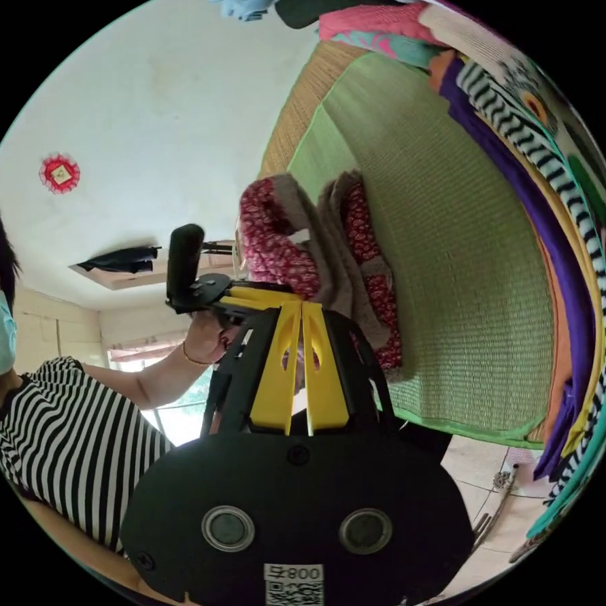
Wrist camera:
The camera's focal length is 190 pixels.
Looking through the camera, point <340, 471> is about 0.039 m away.
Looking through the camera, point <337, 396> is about 0.066 m away.
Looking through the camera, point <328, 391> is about 0.068 m away.
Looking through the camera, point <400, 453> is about 0.042 m away.
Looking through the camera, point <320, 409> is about 0.062 m away.
